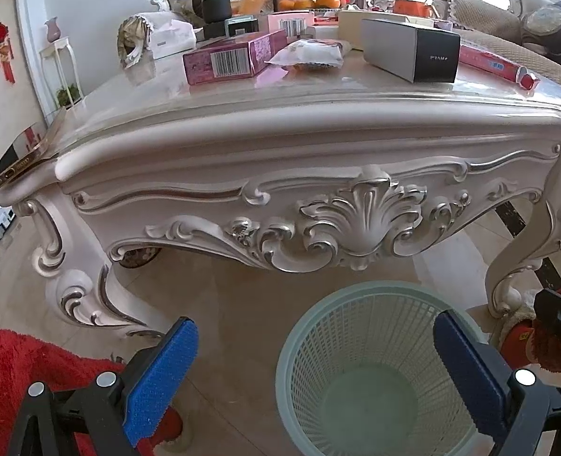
Query: depth from camera for pixel (299, 136)
Measure in cm. Number only.
Result: 19.8
Query: In this image, which is closer: the tissue box at pixel (168, 35) or the white snack wrapper at pixel (311, 54)?
Result: white snack wrapper
Query: Need to know how much deeper the ornate white table at pixel (315, 146) is than the grey-and-black box at pixel (410, 49). Measure in cm. Number only.
Result: 5.9
Query: How far from the camera would you say the pink box at pixel (230, 56) is? Measure in cm. Number only.
Result: 18.6
Query: What distance is pixel (246, 253) from the camera at? Measure in cm. Number only.
Result: 29.9
Query: how far away is the red wrapper at pixel (495, 63) from the camera in this shot
Measure in cm. Number only.
Result: 19.7
Query: What is the distance between the camera and pixel (316, 333)? Measure in cm. Number only.
Result: 34.4
